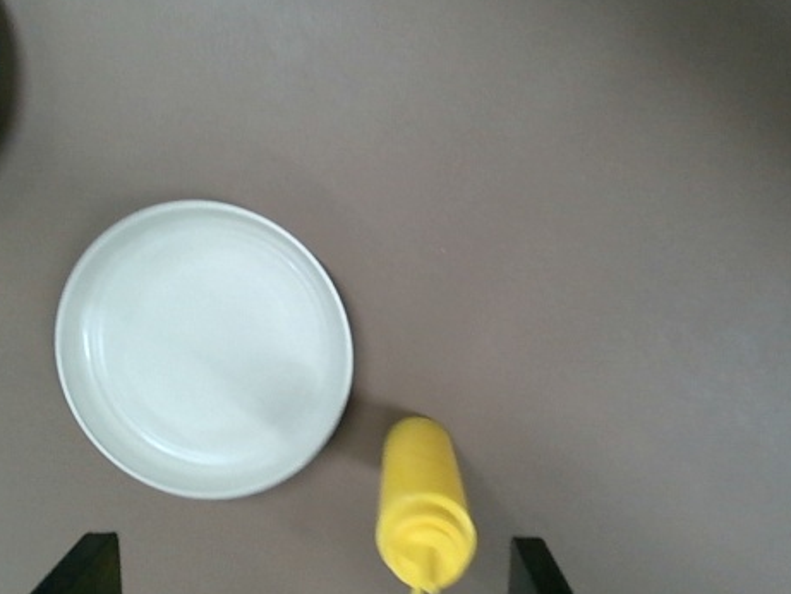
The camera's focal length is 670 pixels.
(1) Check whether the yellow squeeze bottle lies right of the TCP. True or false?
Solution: true
